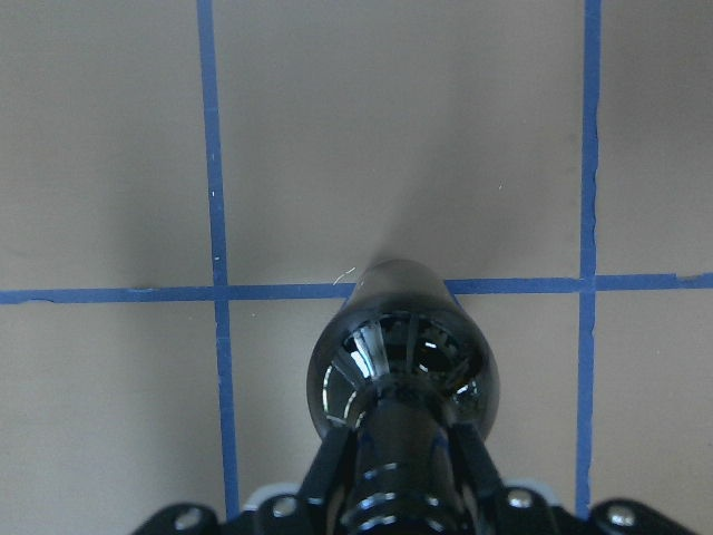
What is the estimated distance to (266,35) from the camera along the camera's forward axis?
331 millimetres

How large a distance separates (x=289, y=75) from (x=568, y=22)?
17.6 cm

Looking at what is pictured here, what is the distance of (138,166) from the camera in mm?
348

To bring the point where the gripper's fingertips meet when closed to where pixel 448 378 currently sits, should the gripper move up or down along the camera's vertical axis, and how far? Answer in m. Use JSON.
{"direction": "up", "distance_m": 0.019}

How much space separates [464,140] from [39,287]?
311 millimetres

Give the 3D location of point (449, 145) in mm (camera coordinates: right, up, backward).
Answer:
(55, 76, -328)

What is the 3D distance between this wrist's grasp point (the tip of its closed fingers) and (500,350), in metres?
0.197

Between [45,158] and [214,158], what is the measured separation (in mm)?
121

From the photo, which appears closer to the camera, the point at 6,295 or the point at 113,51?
the point at 113,51

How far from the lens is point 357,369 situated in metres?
0.185

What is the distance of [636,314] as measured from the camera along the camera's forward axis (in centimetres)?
32.9

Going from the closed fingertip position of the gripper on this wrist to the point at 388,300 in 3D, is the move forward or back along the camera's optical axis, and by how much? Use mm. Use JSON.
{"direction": "forward", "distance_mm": 44}

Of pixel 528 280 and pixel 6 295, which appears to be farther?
pixel 6 295

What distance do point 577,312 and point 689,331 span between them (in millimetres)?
70

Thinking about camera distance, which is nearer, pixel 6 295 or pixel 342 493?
pixel 342 493

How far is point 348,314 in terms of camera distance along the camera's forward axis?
202mm

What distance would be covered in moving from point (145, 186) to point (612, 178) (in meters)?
0.305

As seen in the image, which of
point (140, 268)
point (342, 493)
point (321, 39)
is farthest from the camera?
point (140, 268)

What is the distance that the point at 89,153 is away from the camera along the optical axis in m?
0.350

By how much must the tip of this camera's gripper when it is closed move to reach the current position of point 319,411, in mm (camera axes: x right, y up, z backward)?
(-27, 5, -31)

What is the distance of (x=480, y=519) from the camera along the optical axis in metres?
0.108

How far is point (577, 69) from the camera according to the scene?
31.6cm

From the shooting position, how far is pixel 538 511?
0.108 m

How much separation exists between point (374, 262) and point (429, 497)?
23.5 cm

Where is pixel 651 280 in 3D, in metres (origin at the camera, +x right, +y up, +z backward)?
(0.182, -0.010, -0.326)

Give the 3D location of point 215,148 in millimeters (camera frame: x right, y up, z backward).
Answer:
(-98, 77, -342)

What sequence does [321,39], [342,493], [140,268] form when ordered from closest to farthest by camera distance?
[342,493], [321,39], [140,268]
